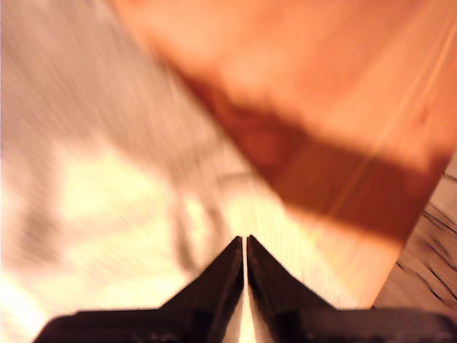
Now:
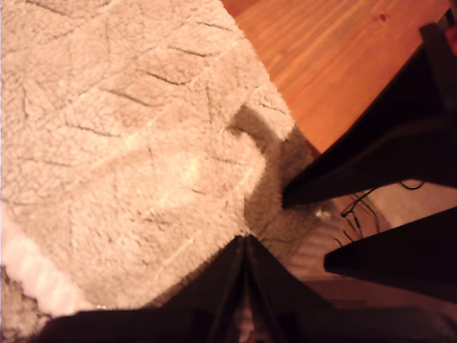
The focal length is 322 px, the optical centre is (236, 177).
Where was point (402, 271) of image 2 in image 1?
out of view
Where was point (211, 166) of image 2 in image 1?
hidden
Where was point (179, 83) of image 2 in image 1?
hidden
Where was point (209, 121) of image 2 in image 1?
hidden
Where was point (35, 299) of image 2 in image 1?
out of view
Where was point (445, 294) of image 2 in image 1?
out of view
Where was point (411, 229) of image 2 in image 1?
out of view
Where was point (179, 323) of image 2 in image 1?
on the gripper
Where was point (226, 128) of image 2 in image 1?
hidden
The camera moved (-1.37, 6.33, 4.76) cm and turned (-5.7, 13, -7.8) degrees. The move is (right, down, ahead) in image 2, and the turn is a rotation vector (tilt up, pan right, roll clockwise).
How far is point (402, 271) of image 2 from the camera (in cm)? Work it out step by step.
Same point in image 1: out of view, so can't triangulate
Depth by eye ≈ 13.9 cm
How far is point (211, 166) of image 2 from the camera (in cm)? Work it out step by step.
Same point in image 1: hidden, so can't triangulate
Depth by eye ≈ 13.4 cm
